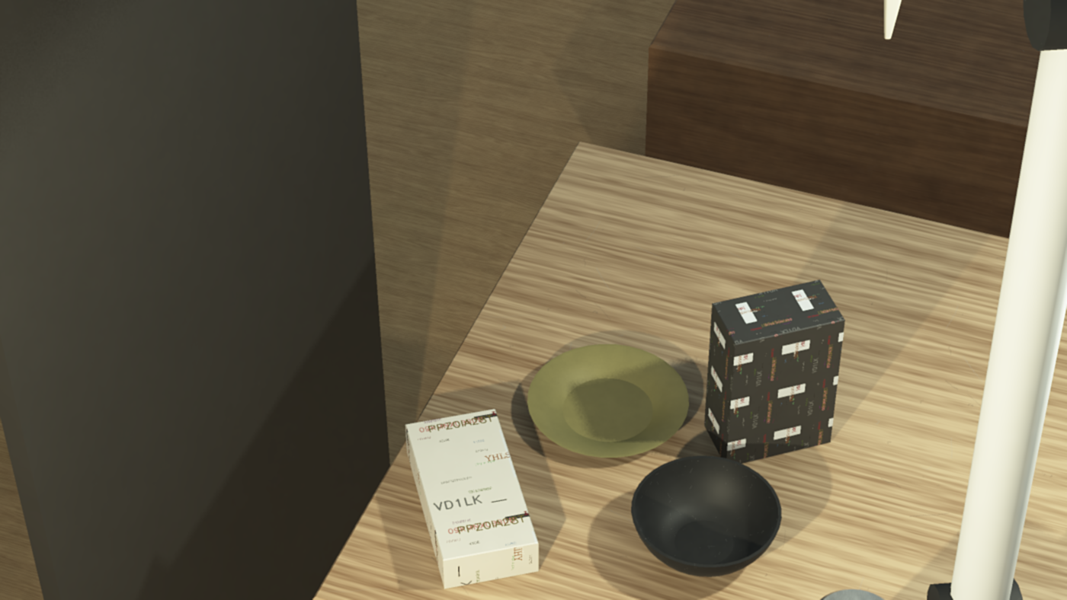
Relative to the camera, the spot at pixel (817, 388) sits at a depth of 2.0 m.
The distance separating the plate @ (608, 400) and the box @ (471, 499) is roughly 0.2 m.
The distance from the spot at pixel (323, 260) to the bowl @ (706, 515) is 0.7 m.
